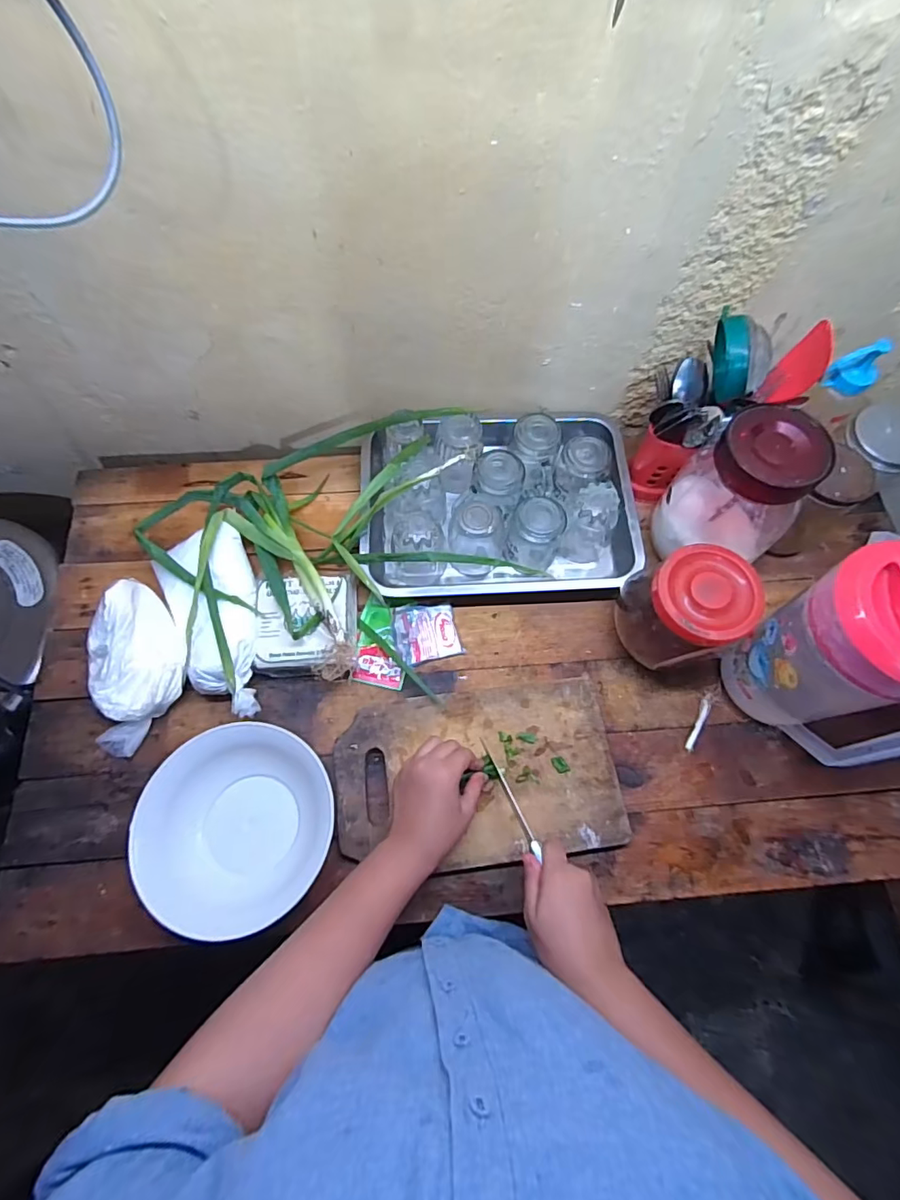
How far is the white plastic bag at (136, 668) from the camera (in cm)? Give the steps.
Endpoints: (129, 579), (129, 758)
Real span ~ 19.7 cm
Apparent span = 758 - 579 = 179 px
Focal length ~ 520 px
Depth = focal length * real span / apparent span = 520 * 19.7 / 179 = 57.2 cm
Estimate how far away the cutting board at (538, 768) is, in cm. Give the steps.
Endpoints: (335, 802), (614, 762)
Real span ~ 30.5 cm
Apparent span = sqrt((614 - 335)**2 + (802 - 762)**2) = 282 px
Depth = focal length * real span / apparent span = 520 * 30.5 / 282 = 56.2 cm
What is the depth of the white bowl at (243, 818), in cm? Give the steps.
Endpoints: (230, 722), (230, 941)
Real span ~ 22.2 cm
Apparent span = 941 - 722 = 219 px
Depth = focal length * real span / apparent span = 520 * 22.2 / 219 = 52.7 cm
